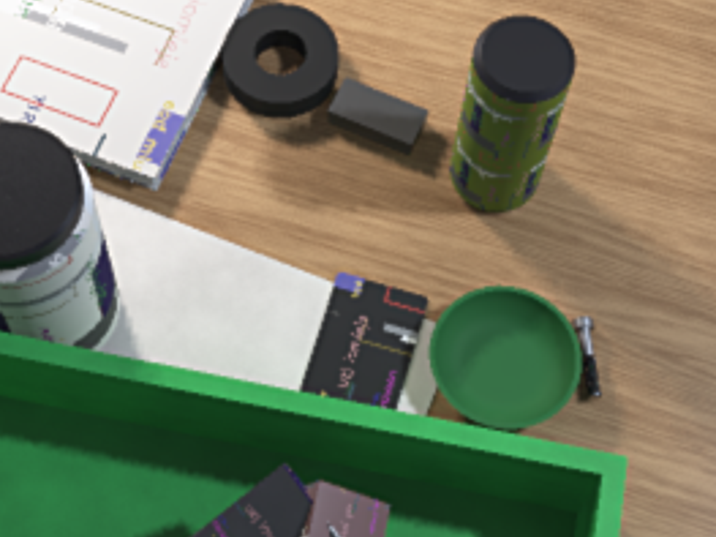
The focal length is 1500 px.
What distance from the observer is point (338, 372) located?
83.3cm

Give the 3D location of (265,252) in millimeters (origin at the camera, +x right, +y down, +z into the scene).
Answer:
(-53, -9, 863)

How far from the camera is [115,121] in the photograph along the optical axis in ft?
2.868

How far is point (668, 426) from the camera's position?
830 mm

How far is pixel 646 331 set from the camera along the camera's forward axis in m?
0.852

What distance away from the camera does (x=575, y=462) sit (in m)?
0.741

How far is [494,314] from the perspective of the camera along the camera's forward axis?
0.844 meters

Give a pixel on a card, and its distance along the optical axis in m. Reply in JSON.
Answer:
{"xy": [366, 342], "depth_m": 0.841}

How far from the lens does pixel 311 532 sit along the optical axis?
0.697m

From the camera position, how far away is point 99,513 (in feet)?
2.602

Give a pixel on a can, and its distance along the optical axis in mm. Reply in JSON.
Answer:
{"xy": [510, 113], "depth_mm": 771}
